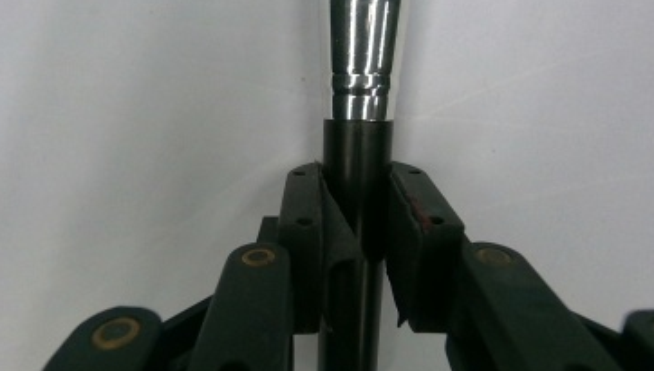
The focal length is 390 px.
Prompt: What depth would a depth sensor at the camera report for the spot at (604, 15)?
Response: 9.8 cm

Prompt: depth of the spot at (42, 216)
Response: 11.1 cm

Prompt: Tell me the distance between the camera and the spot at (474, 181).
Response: 10.7 cm

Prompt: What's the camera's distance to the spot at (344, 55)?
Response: 7.7 cm

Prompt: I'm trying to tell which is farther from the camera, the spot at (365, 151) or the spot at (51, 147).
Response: the spot at (51, 147)

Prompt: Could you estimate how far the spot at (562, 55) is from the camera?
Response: 10.0 cm

